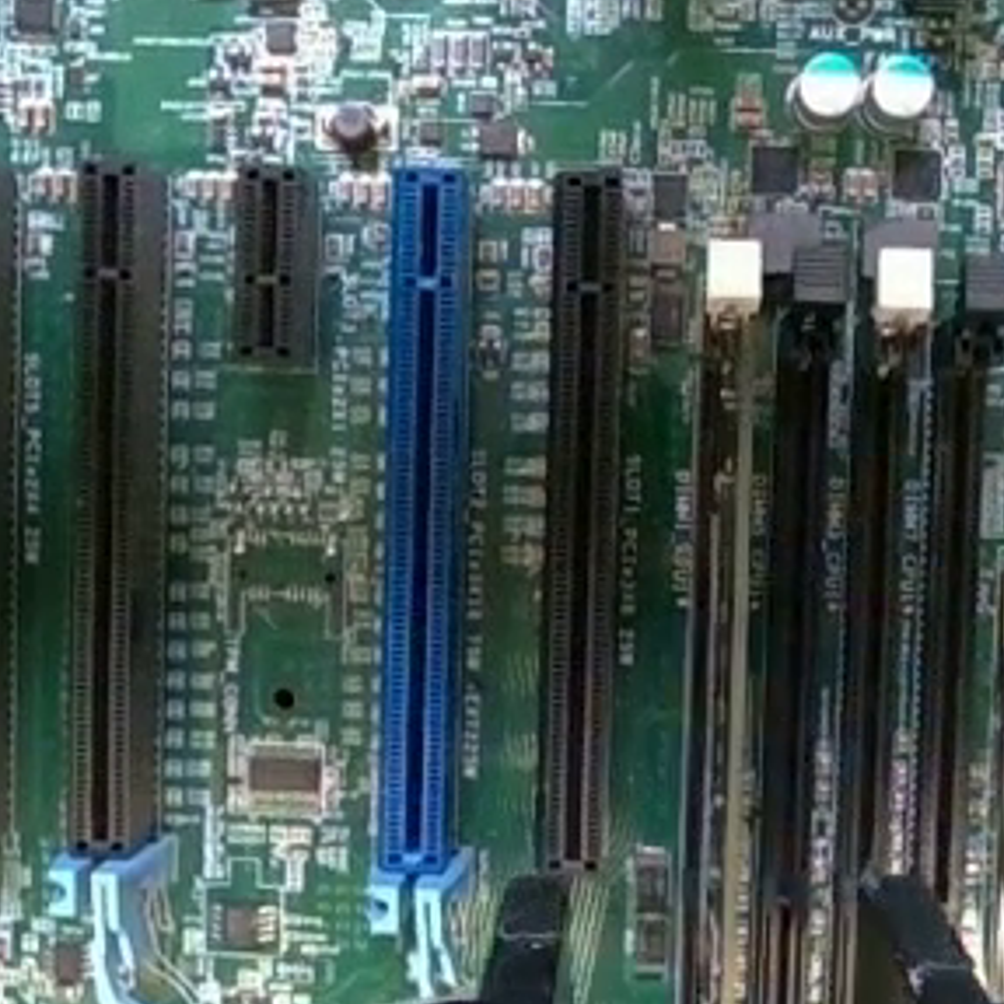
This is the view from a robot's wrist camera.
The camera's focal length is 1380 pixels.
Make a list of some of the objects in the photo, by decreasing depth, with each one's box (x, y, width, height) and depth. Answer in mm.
1. black expansion slot: [539, 171, 87, 697]; 176 mm
2. black expansion slot: [66, 161, 102, 693]; 176 mm
3. cylindrical capacitor: [787, 52, 77, 81]; 173 mm

